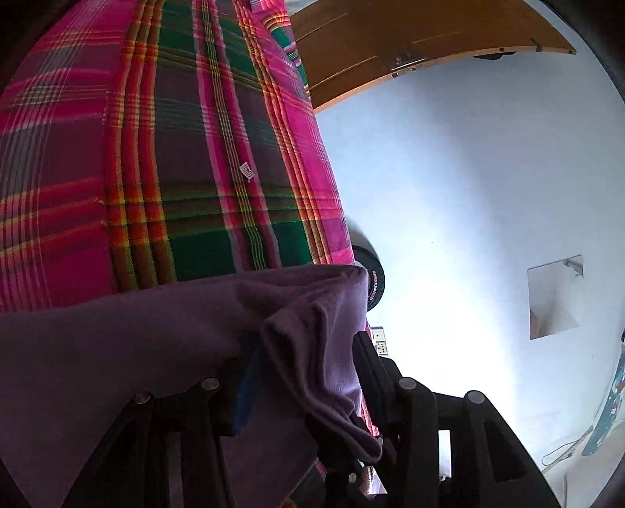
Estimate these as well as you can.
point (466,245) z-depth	100 cm
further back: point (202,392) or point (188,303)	point (188,303)
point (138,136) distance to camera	8 cm
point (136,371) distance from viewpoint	7 cm
